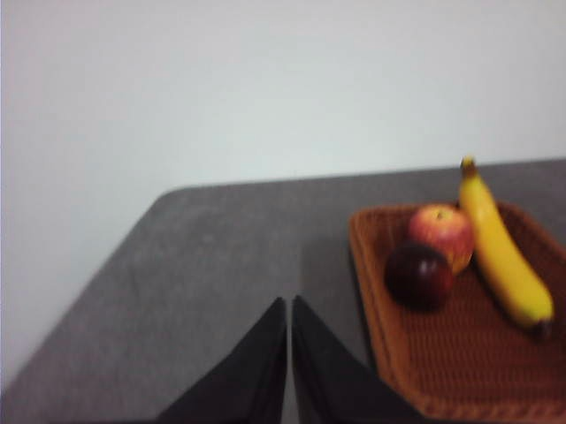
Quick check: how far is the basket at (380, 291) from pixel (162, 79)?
About 537 millimeters apart.
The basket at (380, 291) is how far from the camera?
Depth: 368 millimeters.
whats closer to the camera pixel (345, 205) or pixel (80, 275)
It's pixel (345, 205).
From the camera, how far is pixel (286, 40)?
Somewhere near 666 millimeters.
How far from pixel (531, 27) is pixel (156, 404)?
Straight line: 750 millimeters.
